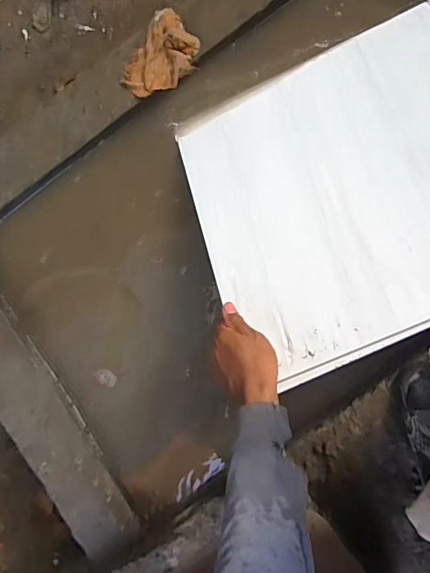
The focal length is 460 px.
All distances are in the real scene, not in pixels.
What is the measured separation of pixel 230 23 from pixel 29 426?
804mm

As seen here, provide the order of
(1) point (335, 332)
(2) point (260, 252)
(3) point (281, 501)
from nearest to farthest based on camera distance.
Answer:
(3) point (281, 501)
(1) point (335, 332)
(2) point (260, 252)

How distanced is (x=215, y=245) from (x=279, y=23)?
43.1 centimetres

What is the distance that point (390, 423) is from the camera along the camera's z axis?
2.334ft

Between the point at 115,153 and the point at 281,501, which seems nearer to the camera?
the point at 281,501

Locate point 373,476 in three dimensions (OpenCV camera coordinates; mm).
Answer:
(243, 281, 724)

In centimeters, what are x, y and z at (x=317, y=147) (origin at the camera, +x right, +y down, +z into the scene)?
(16.1, -22.0, 69.0)

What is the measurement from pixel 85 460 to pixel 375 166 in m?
0.70

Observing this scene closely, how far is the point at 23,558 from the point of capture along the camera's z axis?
119.3 cm

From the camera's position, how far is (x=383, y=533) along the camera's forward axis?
0.73m

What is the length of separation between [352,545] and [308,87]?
72.3cm

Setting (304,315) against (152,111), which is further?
(152,111)

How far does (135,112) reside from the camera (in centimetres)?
82.6

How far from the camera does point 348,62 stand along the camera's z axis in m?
0.72

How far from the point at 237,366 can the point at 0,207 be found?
572mm

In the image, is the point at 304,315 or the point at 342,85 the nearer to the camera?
the point at 304,315

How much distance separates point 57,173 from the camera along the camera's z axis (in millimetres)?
862

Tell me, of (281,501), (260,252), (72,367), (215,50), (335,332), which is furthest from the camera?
(72,367)

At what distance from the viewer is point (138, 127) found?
32.59 inches

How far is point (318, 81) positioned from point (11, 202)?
60.0 centimetres

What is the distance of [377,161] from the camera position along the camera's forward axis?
643 mm

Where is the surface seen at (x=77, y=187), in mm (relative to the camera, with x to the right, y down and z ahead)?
(-253, -188, 872)

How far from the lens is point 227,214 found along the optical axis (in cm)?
72.6
